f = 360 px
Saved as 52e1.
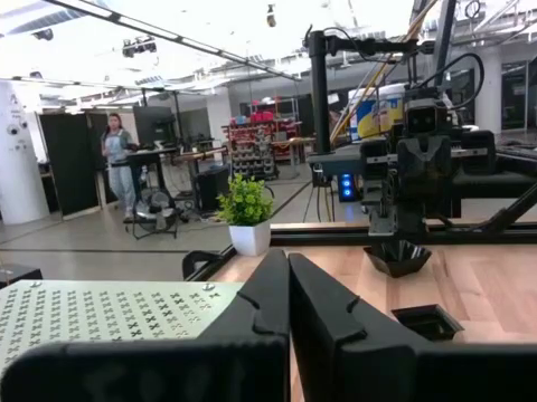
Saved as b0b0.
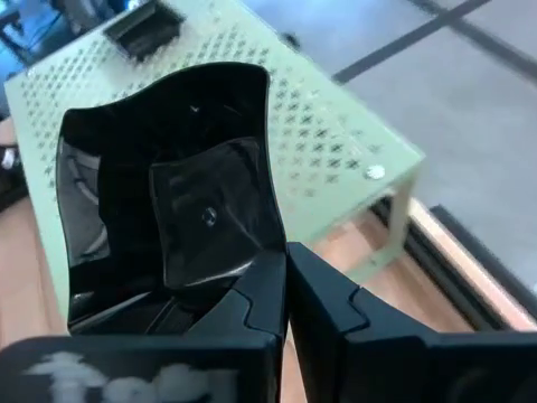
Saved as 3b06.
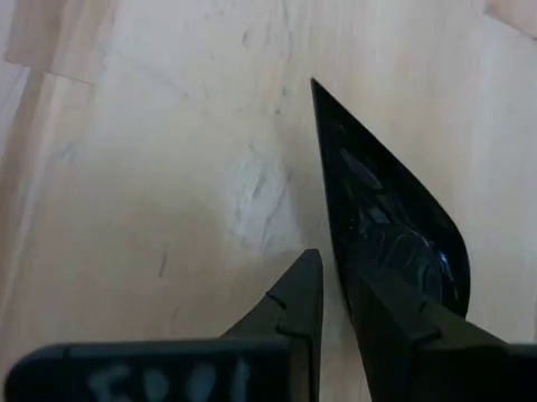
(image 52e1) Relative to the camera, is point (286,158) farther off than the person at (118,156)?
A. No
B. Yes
B. Yes
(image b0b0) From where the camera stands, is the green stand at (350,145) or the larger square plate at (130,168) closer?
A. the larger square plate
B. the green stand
A. the larger square plate
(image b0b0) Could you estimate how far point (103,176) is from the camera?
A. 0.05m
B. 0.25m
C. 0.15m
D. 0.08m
C. 0.15m
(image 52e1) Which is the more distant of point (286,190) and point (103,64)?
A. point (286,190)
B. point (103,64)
B. point (103,64)
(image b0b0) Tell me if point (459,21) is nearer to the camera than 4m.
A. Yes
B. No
A. Yes
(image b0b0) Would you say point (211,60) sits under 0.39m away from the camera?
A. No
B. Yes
B. Yes
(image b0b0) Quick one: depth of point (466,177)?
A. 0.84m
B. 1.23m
B. 1.23m
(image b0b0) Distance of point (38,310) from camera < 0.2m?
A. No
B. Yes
A. No
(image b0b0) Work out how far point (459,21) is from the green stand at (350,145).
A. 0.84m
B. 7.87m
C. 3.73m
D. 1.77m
D. 1.77m
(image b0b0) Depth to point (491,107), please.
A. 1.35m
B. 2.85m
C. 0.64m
A. 1.35m
